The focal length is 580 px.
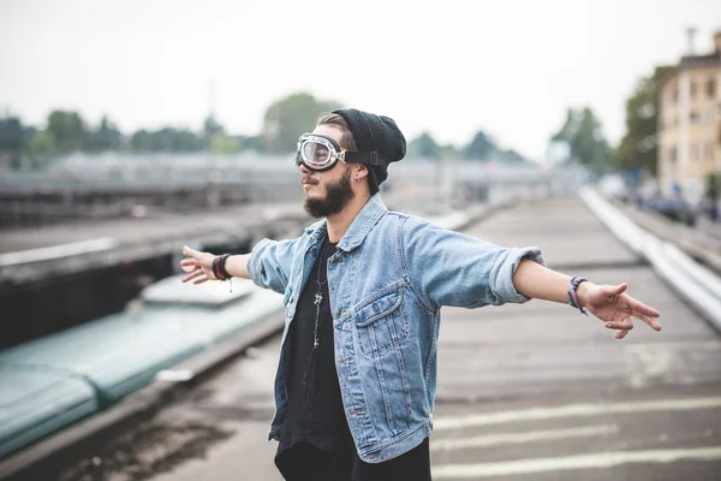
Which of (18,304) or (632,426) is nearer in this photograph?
(632,426)

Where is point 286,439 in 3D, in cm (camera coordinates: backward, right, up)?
(-242, -31, -83)

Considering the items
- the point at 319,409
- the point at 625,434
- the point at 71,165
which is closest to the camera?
the point at 319,409

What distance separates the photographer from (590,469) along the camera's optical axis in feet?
13.3

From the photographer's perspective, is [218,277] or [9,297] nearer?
[218,277]

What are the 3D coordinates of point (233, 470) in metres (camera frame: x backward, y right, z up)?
(-4.36, -0.95, -1.72)

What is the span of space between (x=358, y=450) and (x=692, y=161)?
195ft

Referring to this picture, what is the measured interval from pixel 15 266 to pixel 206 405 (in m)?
14.0

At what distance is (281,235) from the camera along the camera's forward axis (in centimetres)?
3275

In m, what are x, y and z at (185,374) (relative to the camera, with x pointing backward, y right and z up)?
(-6.29, -1.89, -1.45)

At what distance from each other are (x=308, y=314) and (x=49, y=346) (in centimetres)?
678

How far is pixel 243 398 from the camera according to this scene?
19.1ft

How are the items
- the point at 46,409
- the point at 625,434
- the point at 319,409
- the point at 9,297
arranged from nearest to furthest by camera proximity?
the point at 319,409 → the point at 625,434 → the point at 46,409 → the point at 9,297

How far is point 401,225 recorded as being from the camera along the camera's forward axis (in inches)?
93.0

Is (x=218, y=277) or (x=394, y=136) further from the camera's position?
(x=218, y=277)

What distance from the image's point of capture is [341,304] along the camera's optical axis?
7.57ft

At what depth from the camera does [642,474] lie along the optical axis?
155 inches

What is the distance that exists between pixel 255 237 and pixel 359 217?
29.2 m

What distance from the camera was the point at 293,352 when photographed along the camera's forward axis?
254 cm

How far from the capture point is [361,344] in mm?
2240

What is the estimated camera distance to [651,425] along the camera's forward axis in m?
4.67

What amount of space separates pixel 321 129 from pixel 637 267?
1123 cm
